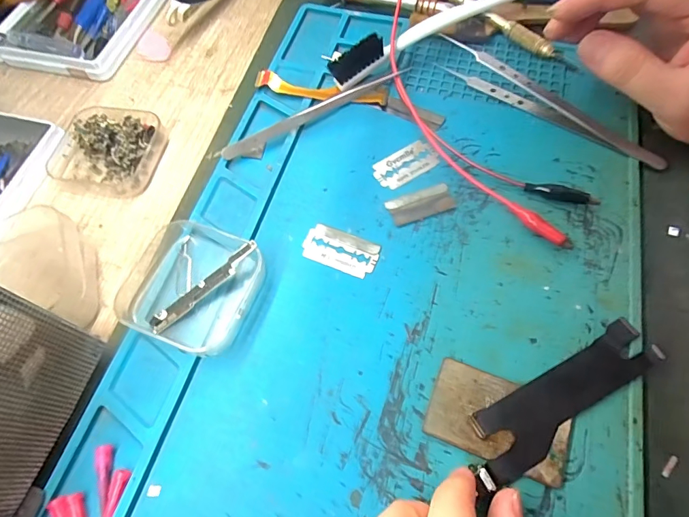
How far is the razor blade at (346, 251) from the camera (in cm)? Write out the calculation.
Edges: (305, 237), (376, 265)
Physical span ≈ 4.3 cm
Span in pixels = √((376 - 305)² + (265 - 237)²) = 76 px
Focal length ≈ 410 px
Depth = focal length × physical span / span in pixels = 410 × 4.3 / 76 = 23.2 cm
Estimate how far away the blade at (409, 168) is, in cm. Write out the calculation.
Edges: (377, 180), (432, 149)
Physical span ≈ 4.0 cm
Span in pixels = √((432 - 377)² + (180 - 149)²) = 63 px
Depth = focal length × physical span / span in pixels = 410 × 4.0 / 63 = 26.0 cm
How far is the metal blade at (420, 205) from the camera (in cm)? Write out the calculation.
Edges: (390, 215), (451, 195)
Physical span ≈ 3.7 cm
Span in pixels = √((451 - 390)² + (215 - 195)²) = 64 px
Depth = focal length × physical span / span in pixels = 410 × 3.7 / 64 = 23.7 cm
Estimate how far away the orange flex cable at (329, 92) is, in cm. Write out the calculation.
Edges: (255, 79), (387, 100)
Physical span ≈ 9.1 cm
Span in pixels = √((387 - 255)² + (100 - 79)²) = 134 px
Depth = focal length × physical span / span in pixels = 410 × 9.1 / 134 = 27.8 cm
